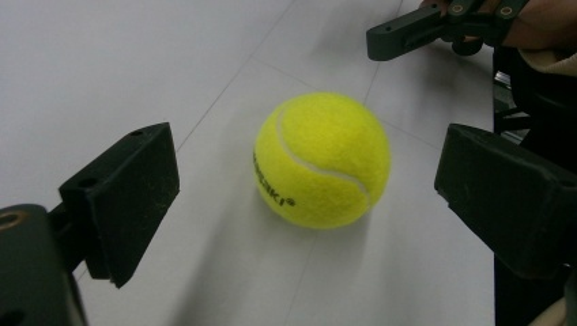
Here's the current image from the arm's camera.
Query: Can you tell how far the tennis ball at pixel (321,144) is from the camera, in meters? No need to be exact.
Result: 0.12 meters
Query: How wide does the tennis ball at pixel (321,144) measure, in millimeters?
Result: 61 millimeters
